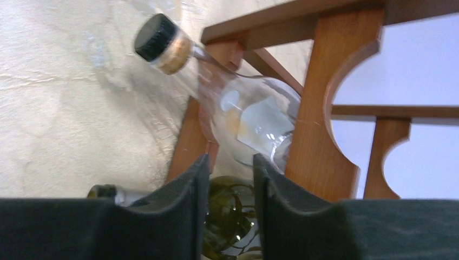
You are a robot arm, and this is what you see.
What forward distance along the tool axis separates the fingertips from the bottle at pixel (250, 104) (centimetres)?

That'd be 4.7 centimetres.

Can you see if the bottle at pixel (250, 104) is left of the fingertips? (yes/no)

No.

